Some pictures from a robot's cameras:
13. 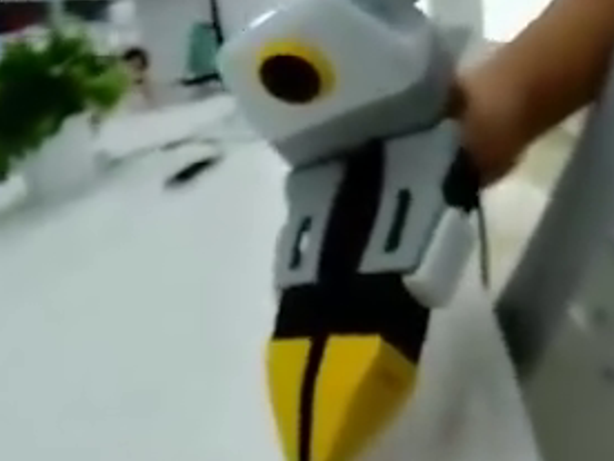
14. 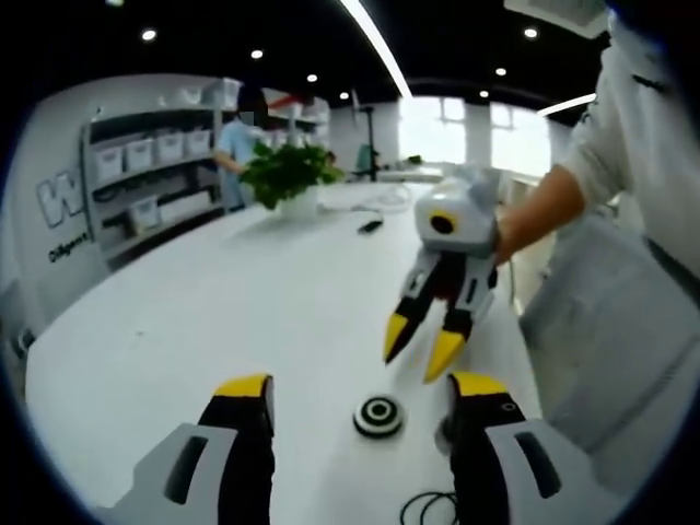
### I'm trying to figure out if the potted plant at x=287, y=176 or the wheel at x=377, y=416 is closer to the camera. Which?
The wheel

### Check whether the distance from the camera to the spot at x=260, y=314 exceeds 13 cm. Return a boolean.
True

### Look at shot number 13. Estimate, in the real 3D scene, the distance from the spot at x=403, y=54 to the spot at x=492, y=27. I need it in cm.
Roughly 528.4 cm

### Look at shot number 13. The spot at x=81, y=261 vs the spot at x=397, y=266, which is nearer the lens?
The spot at x=397, y=266

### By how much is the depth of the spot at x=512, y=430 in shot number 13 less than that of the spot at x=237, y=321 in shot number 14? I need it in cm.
12.8 cm

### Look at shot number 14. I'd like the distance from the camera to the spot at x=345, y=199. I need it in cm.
Roughly 114.6 cm

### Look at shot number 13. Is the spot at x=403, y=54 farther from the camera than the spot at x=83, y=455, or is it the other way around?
The spot at x=83, y=455

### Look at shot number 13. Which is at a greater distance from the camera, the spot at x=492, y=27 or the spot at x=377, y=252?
The spot at x=492, y=27

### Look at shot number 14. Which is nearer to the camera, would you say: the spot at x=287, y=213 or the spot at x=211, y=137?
The spot at x=287, y=213

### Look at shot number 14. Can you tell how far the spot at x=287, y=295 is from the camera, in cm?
Roughly 37.1 cm

